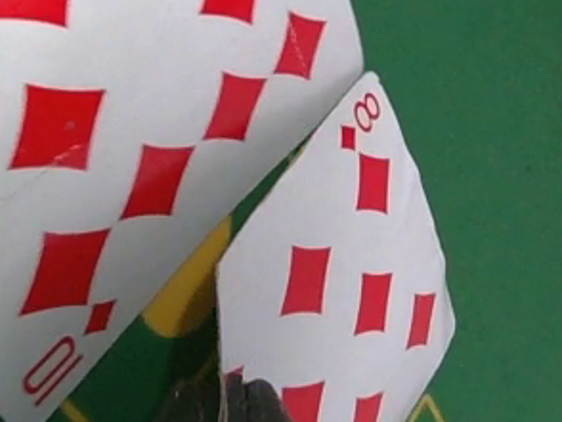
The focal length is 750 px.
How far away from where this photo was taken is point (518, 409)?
185 mm

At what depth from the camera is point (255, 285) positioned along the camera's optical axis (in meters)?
0.109

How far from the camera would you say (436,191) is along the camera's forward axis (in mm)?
158

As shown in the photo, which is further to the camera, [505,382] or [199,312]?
[505,382]

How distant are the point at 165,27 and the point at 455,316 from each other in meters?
0.096

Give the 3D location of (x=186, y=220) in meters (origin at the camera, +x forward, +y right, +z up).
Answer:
(0.108, -0.014, -0.001)

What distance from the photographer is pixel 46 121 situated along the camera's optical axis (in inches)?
3.43

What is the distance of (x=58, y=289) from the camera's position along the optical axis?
9.1 centimetres

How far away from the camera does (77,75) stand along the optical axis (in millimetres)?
90

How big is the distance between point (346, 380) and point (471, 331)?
54mm

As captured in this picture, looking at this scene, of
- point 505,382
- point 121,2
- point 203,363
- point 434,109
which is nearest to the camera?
point 121,2

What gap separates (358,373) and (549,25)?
4.52 inches

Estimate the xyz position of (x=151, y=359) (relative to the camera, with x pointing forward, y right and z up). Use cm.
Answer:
(10.7, -1.9, -2.1)

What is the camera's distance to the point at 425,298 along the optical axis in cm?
14.3

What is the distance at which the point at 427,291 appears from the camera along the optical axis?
0.470 feet

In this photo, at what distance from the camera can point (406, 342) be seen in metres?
0.138

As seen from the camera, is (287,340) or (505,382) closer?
(287,340)

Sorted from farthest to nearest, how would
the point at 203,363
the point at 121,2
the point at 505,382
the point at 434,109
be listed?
the point at 505,382 > the point at 434,109 > the point at 203,363 > the point at 121,2

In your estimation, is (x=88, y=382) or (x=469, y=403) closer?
(x=88, y=382)

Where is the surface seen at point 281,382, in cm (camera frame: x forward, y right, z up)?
(11.3, 0.0, -2.5)

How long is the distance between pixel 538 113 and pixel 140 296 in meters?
0.126

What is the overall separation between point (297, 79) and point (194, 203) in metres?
0.028
